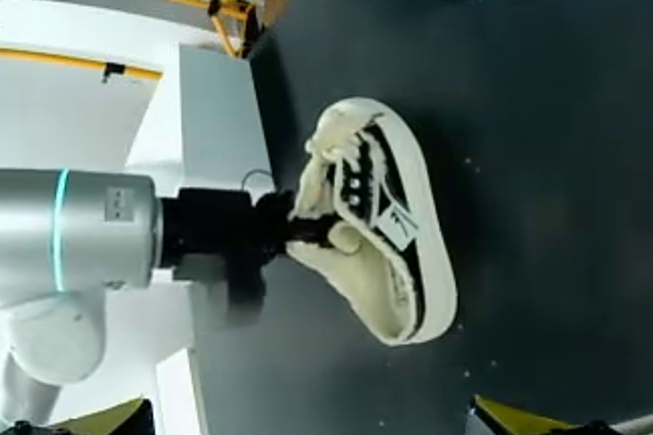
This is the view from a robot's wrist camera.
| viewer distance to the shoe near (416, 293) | 33.5 cm |
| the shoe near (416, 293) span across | 13.5 cm |
